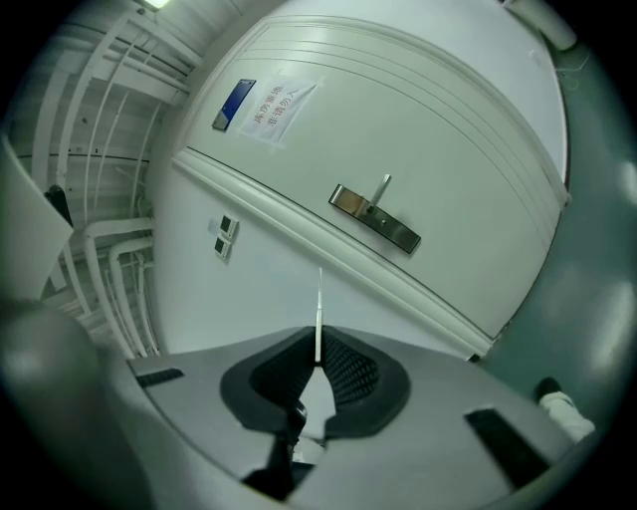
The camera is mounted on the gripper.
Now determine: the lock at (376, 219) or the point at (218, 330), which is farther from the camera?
the point at (218, 330)

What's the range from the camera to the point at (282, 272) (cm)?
57.5cm

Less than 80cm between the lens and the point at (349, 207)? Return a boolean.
true

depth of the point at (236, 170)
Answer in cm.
52.5cm

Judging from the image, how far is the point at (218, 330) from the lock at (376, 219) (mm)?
1029mm

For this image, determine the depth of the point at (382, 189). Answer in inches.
15.2in

